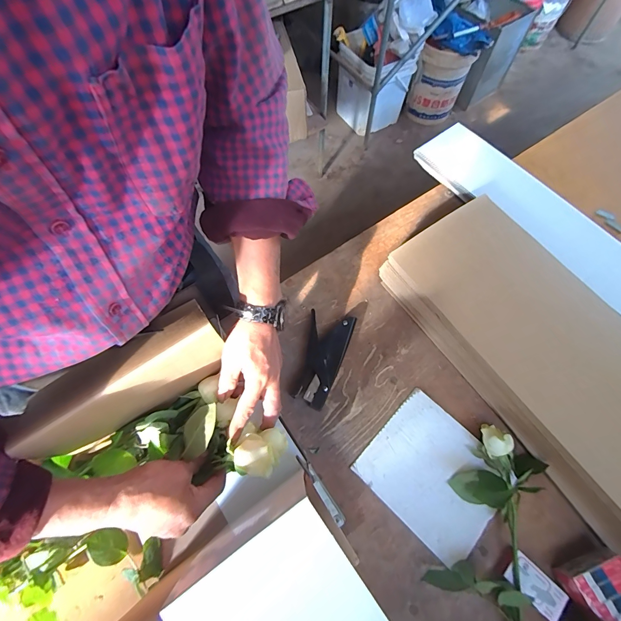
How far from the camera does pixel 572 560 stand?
41.5 cm

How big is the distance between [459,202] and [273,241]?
0.440 m

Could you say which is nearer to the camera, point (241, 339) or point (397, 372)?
point (241, 339)

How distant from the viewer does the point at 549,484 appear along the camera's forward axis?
0.452 meters

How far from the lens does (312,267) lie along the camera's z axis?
0.576 m

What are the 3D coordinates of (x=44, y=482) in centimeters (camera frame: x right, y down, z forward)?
(-23.9, 15.4, 29.2)

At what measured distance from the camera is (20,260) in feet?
0.772

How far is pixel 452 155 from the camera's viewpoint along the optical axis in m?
0.616

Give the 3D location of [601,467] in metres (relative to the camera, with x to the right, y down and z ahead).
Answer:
(0.350, 0.188, 0.391)

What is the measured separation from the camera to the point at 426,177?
1457 millimetres

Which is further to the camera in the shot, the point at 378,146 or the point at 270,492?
the point at 378,146

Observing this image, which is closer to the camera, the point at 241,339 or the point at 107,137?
the point at 107,137

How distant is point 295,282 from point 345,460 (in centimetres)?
29.3

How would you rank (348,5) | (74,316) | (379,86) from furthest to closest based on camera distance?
1. (348,5)
2. (379,86)
3. (74,316)

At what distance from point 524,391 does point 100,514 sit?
499 millimetres

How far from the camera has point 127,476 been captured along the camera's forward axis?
1.081 ft

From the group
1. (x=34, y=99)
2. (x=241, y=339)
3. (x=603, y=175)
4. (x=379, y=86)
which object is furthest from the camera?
(x=379, y=86)

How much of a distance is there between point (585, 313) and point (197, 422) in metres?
0.547

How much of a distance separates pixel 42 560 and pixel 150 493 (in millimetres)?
181

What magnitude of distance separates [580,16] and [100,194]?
8.671 ft

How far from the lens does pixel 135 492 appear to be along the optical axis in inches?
12.64

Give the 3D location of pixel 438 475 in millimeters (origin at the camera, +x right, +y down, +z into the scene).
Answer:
(177, 229, 452)

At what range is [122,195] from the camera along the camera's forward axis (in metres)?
0.239
